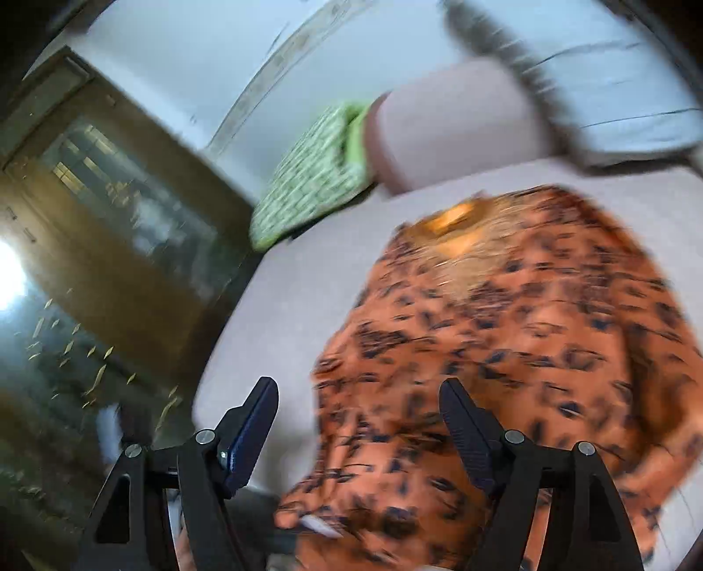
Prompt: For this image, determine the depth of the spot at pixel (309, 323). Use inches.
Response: ~21.1 in.

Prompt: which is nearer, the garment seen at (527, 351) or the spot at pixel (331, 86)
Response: The garment seen at (527, 351).

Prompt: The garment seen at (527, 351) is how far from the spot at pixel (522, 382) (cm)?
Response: ~2.9 cm.

